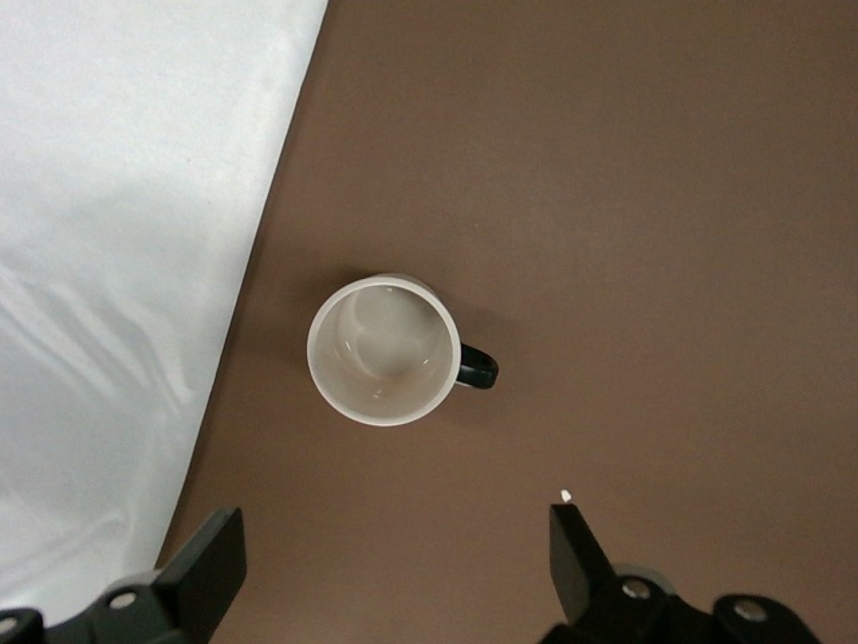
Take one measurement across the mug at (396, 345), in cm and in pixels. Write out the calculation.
Physical size ≈ 9.6 cm
Edges: (315, 383), (453, 319)
Apparent size = √((453 - 315)² + (383 - 319)²) = 152 px
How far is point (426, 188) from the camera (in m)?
0.39
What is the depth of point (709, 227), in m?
0.39
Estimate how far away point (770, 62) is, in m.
0.38
